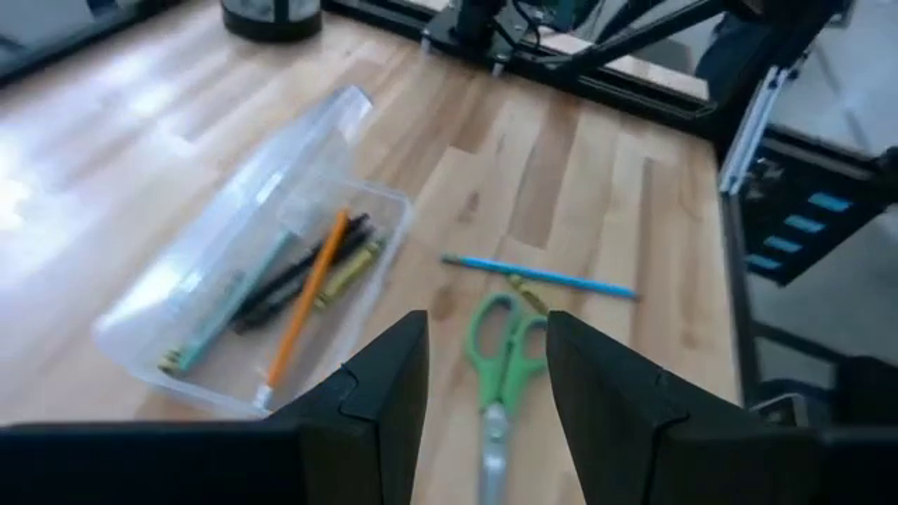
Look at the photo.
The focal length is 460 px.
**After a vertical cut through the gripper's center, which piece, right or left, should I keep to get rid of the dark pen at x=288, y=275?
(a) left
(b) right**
b

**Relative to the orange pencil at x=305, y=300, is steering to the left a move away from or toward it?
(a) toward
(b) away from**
a

